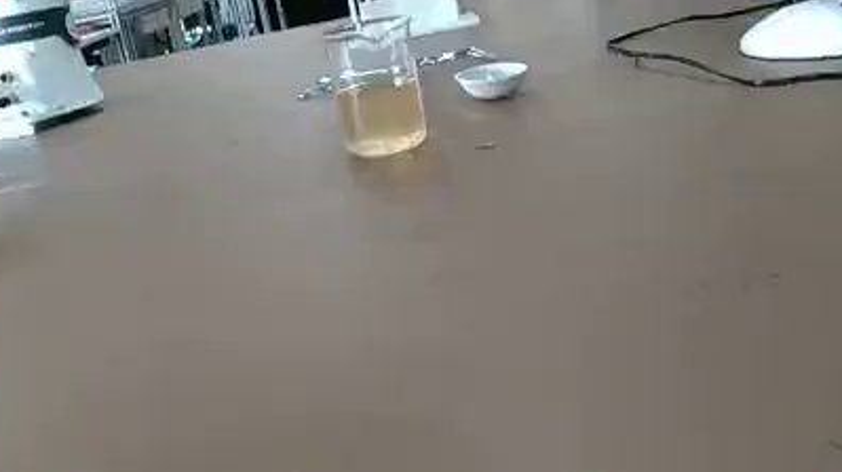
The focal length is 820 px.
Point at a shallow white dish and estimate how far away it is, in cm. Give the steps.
Pixel: (488, 83)
Edge pixels: (461, 85), (524, 78)
Size in pixels = √((524 − 461)² + (85 − 78)²) = 63 px
Actual size ≈ 5.8 cm
Distance from the camera = focal length × actual size / size in pixels = 820 × 5.8 / 63 = 75.5 cm
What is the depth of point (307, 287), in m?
0.437
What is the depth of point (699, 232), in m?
0.411
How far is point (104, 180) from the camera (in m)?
0.758
